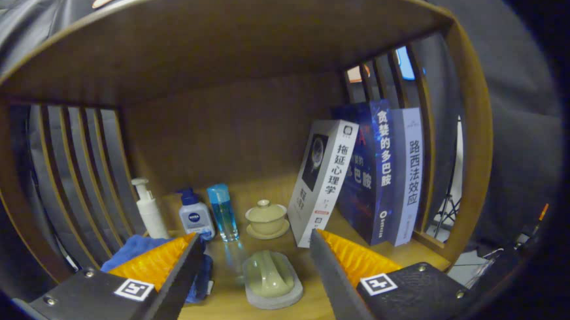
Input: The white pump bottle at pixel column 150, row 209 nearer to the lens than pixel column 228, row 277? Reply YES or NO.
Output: NO
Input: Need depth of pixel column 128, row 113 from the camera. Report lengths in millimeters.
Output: 381
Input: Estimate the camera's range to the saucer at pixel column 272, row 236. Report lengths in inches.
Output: 15.3
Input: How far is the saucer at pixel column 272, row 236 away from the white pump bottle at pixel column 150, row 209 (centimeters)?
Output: 24.9
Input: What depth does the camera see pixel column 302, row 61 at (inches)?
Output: 13.4
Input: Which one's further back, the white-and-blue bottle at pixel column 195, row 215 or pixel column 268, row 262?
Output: white-and-blue bottle at pixel column 195, row 215
